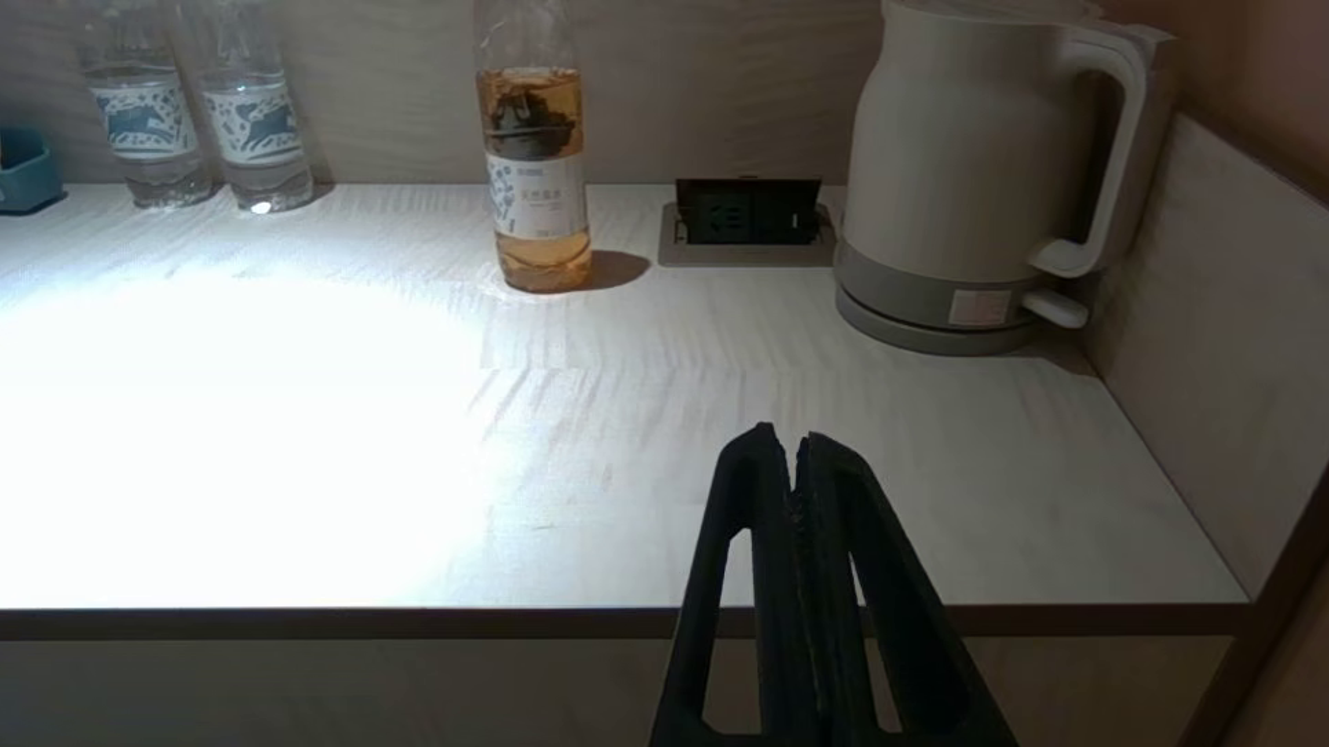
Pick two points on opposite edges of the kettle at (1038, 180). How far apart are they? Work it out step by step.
True size ≈ 16.9 cm
Opposite edges: (852, 154), (1143, 196)
Size in pixels = √((1143 − 852)² + (196 − 154)²) = 294 px
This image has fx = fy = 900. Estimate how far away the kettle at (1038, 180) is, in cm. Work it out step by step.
Distance from the camera = focal length × true size / size in pixels = 900 × 16.9 / 294 = 51.7 cm
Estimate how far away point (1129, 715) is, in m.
0.437
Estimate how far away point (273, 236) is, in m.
0.690
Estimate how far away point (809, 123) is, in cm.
76.1
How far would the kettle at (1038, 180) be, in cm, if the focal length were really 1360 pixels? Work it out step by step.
Distance from the camera = focal length × true size / size in pixels = 1360 × 16.9 / 294 = 78.2 cm
